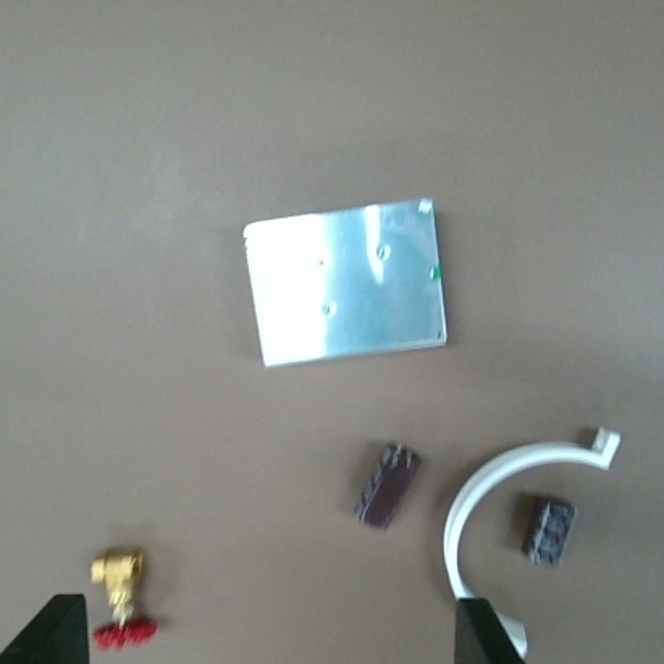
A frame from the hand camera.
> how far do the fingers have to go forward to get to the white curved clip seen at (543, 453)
around 29.6 centimetres
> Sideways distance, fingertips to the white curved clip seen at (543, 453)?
18.1 centimetres to the right
